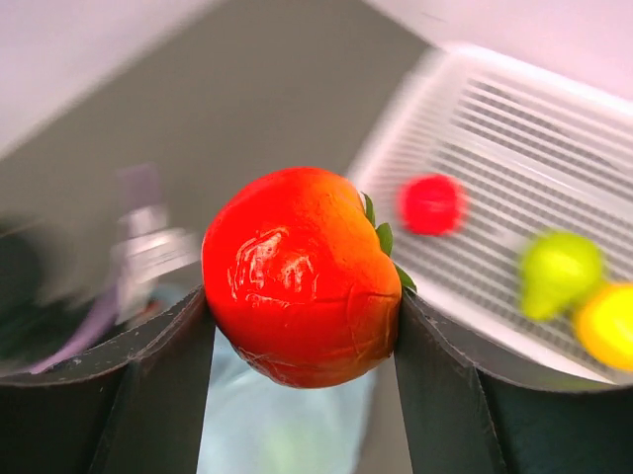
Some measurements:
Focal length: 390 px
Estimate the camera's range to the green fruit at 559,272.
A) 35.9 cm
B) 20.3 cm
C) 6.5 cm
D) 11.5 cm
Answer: A) 35.9 cm
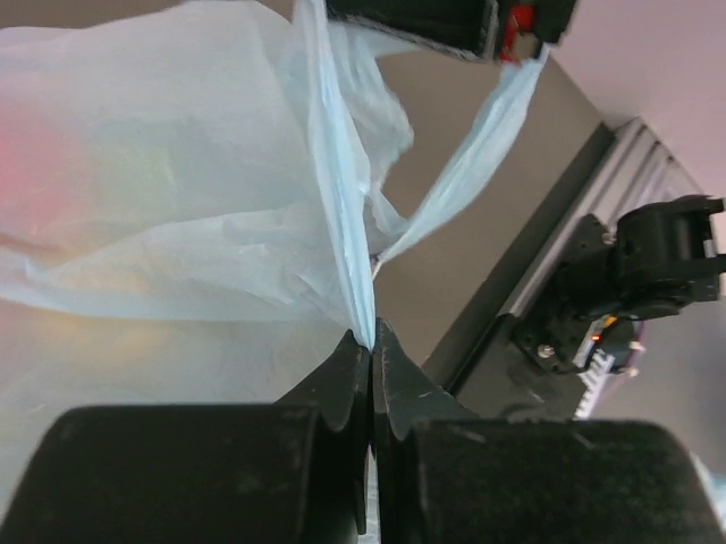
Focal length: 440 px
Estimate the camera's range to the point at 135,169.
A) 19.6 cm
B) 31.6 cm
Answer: B) 31.6 cm
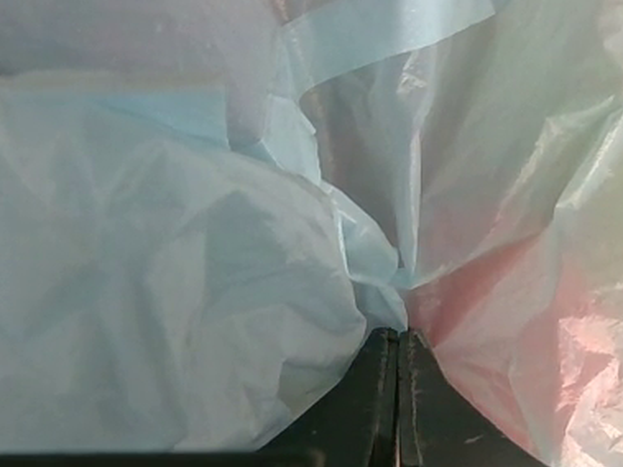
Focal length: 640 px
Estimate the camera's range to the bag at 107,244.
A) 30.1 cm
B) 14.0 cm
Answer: B) 14.0 cm
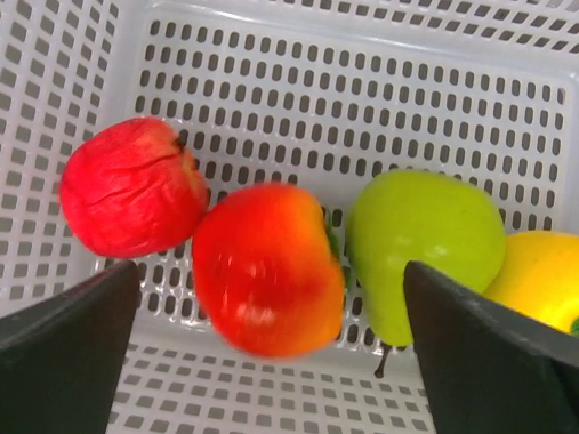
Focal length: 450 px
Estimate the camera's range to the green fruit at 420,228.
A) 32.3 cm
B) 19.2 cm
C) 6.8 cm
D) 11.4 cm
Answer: B) 19.2 cm
